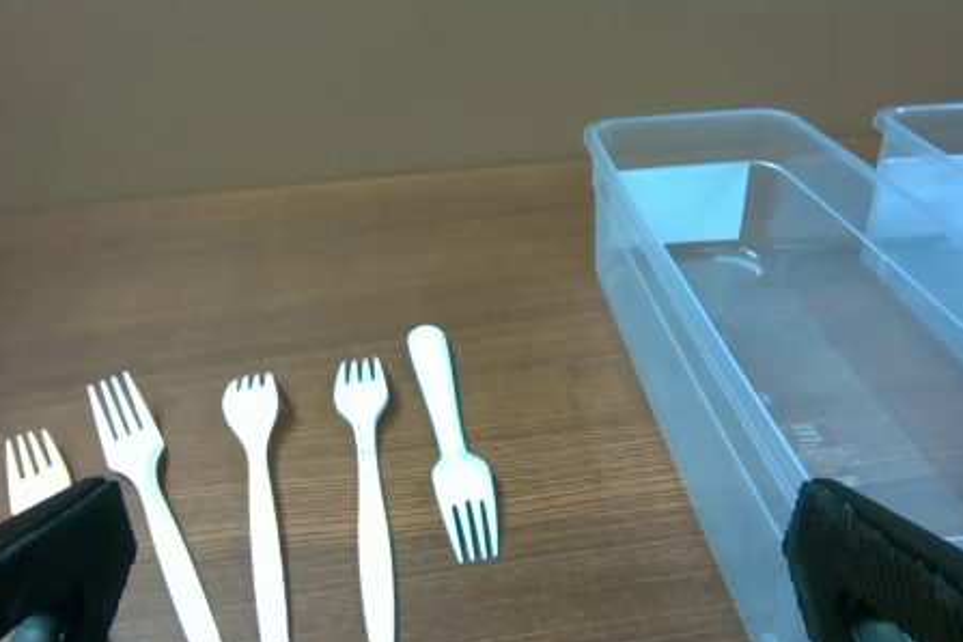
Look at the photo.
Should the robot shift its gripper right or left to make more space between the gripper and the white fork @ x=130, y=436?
right

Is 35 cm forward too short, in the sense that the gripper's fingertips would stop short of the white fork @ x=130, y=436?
no

